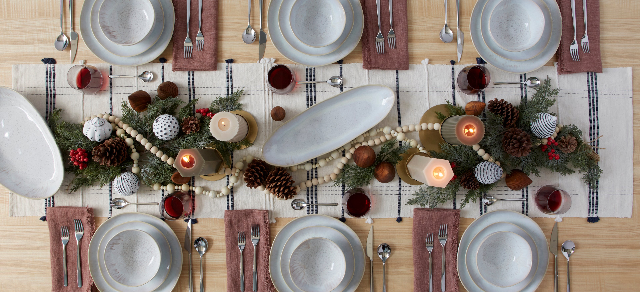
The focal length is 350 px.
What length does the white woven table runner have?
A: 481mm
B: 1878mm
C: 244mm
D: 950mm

B

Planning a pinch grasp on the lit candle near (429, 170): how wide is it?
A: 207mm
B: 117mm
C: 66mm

C

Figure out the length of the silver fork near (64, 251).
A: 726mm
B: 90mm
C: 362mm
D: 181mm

D

